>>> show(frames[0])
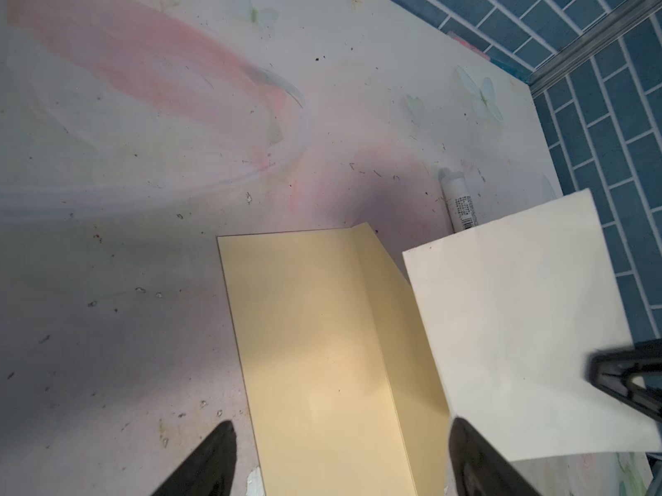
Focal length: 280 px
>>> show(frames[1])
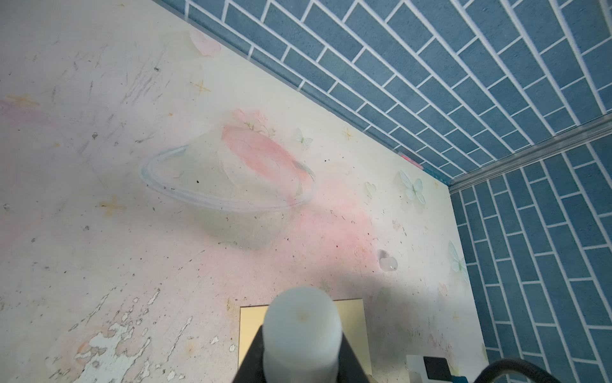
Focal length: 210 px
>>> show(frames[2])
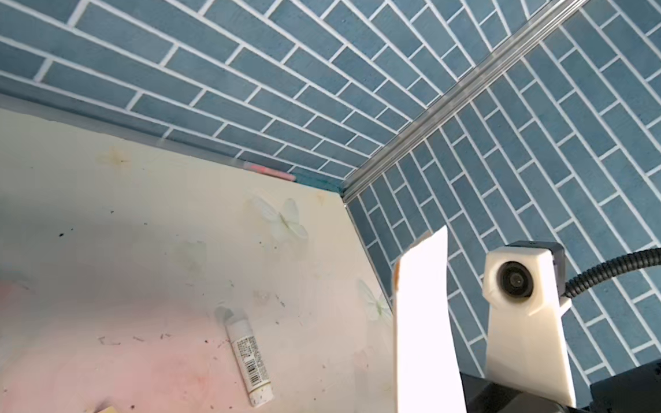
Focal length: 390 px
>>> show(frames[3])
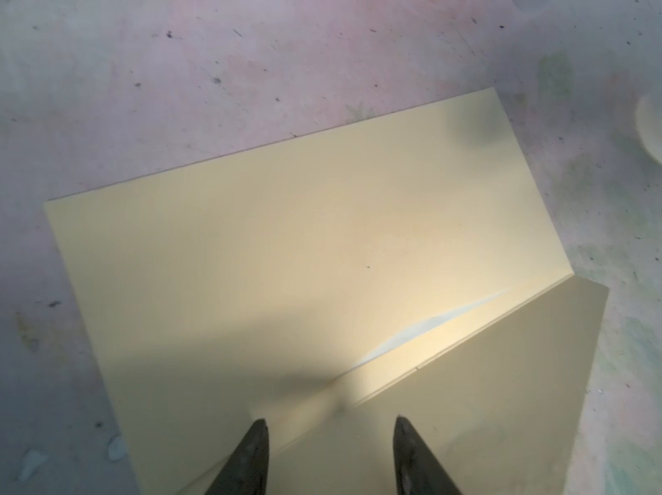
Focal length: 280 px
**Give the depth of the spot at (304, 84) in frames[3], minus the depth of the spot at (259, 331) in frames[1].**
52 mm.

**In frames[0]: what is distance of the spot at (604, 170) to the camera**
535 mm.

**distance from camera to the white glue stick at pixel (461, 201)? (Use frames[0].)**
313 mm.

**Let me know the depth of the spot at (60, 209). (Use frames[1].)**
220 mm.

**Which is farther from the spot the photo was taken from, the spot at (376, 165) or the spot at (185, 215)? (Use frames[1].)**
The spot at (376, 165).

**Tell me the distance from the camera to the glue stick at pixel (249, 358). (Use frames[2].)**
458 mm.

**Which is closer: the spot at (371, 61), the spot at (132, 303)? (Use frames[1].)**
The spot at (132, 303).

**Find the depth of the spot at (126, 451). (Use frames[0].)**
138 mm.

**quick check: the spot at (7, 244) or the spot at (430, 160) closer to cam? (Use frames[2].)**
The spot at (7, 244).

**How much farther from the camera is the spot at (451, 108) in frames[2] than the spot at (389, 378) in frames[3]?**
661 mm.

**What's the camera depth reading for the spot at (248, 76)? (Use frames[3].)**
134 mm.

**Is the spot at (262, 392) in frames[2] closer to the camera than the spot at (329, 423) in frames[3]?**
No.

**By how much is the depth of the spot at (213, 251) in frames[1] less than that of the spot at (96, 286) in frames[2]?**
135 mm.

